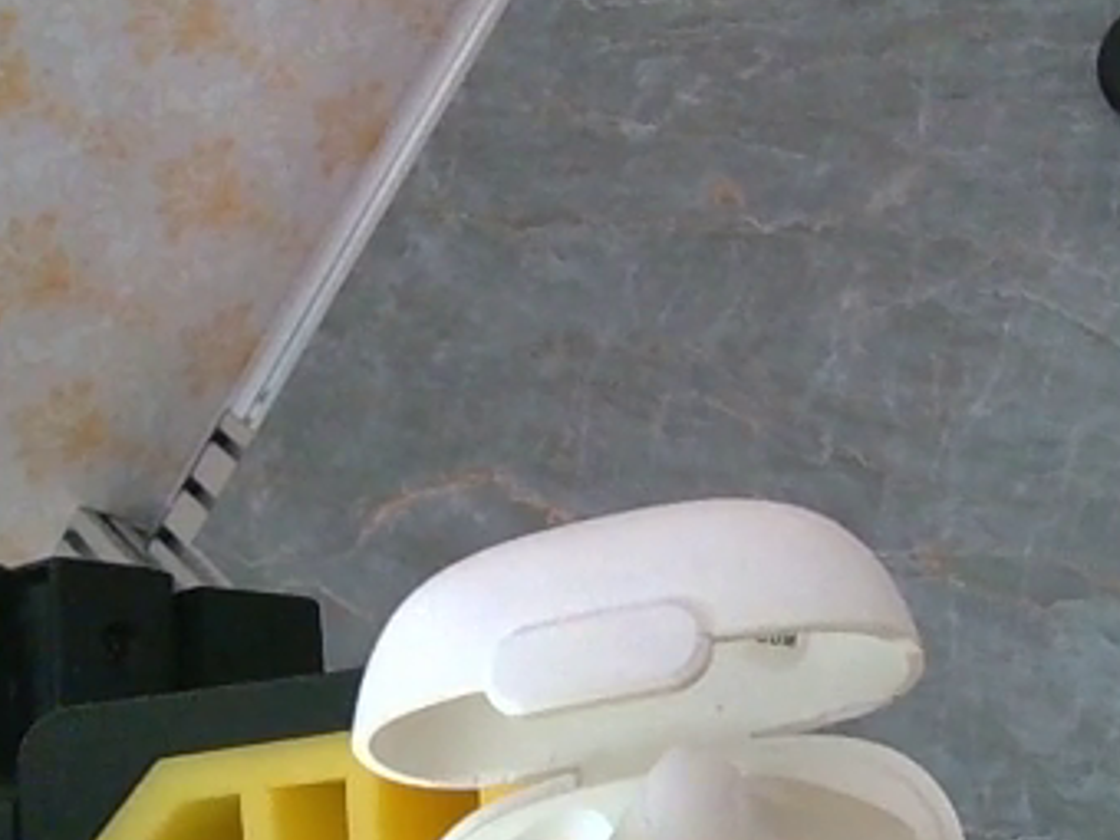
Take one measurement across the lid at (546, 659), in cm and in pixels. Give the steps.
Physical size ≈ 4.3 cm
Edges: (361, 703), (890, 580)
Size in pixels = sqrt((890 - 361)^2 + (703 - 580)^2) = 543 px
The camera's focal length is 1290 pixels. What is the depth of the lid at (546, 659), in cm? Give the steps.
Distance = focal length * physical size / size in pixels = 1290 * 4.3 / 543 = 10.2 cm
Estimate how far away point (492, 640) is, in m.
0.099
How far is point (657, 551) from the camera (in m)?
0.101
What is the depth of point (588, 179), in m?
0.575
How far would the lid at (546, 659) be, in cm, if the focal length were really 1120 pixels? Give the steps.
Distance = focal length * physical size / size in pixels = 1120 * 4.3 / 543 = 8.9 cm
